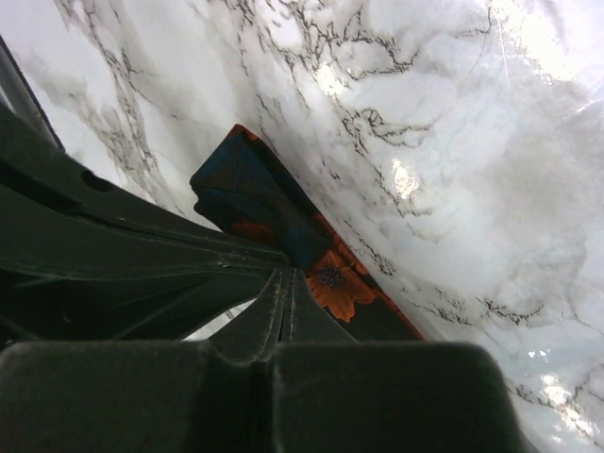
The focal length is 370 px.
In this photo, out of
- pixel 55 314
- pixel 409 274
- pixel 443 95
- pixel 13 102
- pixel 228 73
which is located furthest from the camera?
pixel 13 102

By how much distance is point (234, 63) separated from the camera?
0.18 m

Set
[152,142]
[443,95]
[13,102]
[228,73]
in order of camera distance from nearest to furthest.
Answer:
[443,95], [228,73], [152,142], [13,102]

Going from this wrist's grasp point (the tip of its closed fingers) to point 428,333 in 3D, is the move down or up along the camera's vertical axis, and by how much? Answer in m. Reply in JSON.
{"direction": "down", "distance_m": 0.025}

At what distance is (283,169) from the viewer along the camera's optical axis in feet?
0.57

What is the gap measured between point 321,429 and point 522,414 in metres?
0.15

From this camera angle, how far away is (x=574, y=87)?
11.3 cm

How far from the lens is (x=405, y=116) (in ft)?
0.46

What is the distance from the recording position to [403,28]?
0.13m

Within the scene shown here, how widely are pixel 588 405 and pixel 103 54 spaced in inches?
11.73

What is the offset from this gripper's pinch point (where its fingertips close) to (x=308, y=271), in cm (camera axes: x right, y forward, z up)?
(0.8, 1.2, 0.1)

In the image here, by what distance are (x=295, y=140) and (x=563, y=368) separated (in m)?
0.14

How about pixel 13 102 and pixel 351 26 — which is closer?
pixel 351 26

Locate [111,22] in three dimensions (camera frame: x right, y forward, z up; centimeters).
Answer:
(-11.3, 21.4, 12.1)

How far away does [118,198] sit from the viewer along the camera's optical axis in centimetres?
11.8

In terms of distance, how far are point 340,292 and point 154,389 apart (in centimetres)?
13.6

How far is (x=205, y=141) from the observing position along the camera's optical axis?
198 millimetres

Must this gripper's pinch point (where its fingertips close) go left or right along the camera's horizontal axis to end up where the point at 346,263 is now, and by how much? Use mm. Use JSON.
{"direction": "right", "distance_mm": 25}

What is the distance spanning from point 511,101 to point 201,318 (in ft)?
0.45

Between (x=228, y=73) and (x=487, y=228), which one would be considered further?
(x=228, y=73)

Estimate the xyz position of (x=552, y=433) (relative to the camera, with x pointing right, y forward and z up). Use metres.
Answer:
(0.095, 0.140, -0.078)

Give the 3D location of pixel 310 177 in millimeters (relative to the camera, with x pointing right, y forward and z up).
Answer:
(3, 169, 23)

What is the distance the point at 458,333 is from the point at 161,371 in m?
0.14

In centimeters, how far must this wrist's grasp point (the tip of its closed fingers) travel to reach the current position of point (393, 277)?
4.5

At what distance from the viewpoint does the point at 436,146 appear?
138 millimetres

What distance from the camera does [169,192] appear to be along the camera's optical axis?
223 mm

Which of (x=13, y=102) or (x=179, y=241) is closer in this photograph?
(x=179, y=241)
